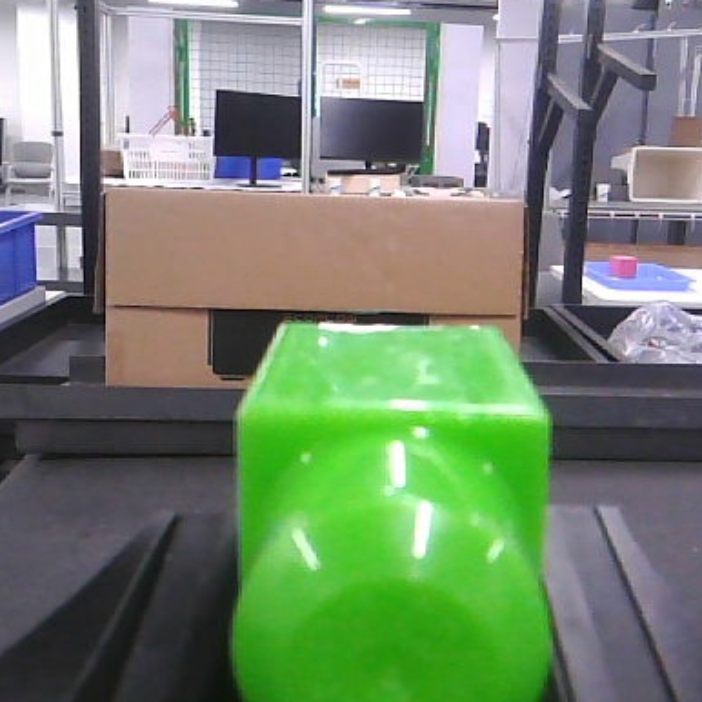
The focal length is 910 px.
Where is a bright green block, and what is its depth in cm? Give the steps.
Position in the image: (393, 644)
Edges: (240, 556), (541, 556)
Size in the image = 541 - 240 = 301 px
Real size ≈ 2.8 cm
Distance = focal length * real size / size in the image = 910 * 2.8 / 301 = 8.5 cm
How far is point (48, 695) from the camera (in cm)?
7.5
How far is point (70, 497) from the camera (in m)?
0.913
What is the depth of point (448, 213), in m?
0.993
